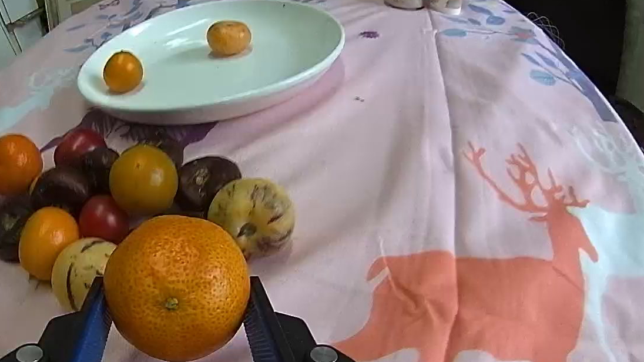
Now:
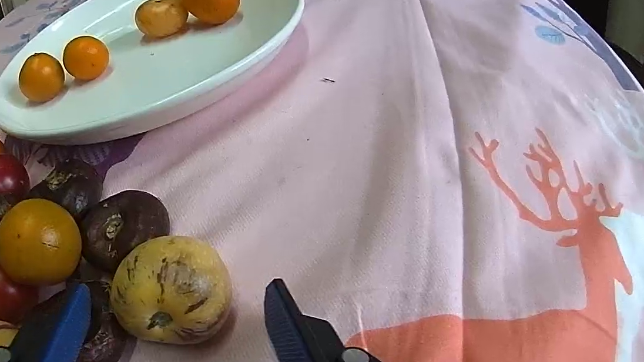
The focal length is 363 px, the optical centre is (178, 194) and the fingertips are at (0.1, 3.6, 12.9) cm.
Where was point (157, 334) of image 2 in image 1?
[243, 242]
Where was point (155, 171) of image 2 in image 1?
[226, 150]
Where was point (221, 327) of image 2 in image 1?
[287, 241]
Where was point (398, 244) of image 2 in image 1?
[407, 205]
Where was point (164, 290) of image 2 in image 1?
[255, 204]
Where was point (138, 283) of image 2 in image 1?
[237, 200]
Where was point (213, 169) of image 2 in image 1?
[272, 151]
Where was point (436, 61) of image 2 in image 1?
[443, 92]
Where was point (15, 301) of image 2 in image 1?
[114, 228]
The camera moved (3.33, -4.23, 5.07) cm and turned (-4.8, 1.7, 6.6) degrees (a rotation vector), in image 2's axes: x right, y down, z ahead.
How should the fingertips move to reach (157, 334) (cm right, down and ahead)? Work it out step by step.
Match in image 1: (243, 242)
Lens distortion: small
Without the rotation = (243, 242) rotated by (4.8, -1.7, -6.6) degrees = (235, 204)
Disparity in y = 204 - 334 = -130 px
Pixels from centre = 204 - 194 = 10 px
Depth = (focal length * move down - pixels from centre * move ahead) / disparity = (363 * (-4.23) - 10 * 5.07) / (-130) = (-1535.49 - 50.7) / (-130) = -1586.19 / (-130) = 12.2 cm
Right of the camera: about -0.7 cm
Down from the camera: about 4.9 cm
From the fingertips = (right, down, depth) - fingertips = (-0.7, 4.9, 12.2) - (0.1, 3.6, 12.9) = (-0.8, 1.3, -0.7) cm
Between the fingers? maybe
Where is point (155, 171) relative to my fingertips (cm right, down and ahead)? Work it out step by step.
Match in image 1: (226, 150)
Lens distortion: small
Without the rotation = (226, 150) rotated by (4.8, -1.7, -6.6) degrees = (209, 114)
Disparity in y = 114 - 171 = -57 px
Pixels from centre = 114 - 194 = -80 px
Depth = (focal length * move down - pixels from centre * move ahead) / disparity = (363 * (-4.23) - (-80) * 5.07) / (-57) = (-1535.49 - (-405.6)) / (-57) = -1129.89 / (-57) = 19.8 cm
Right of the camera = (x - centre x) * depth / focal length = (155 - 178) * 19.8 / 363 = -1.3 cm
Down from the camera = (y - centre y) * depth / focal length = (171 - 194) * 19.8 / 363 = -1.3 cm
From the fingertips = (right, down, depth) - fingertips = (-1.3, -1.3, 19.8) - (0.1, 3.6, 12.9) = (-1.4, -4.9, 6.9) cm
Between the fingers? no
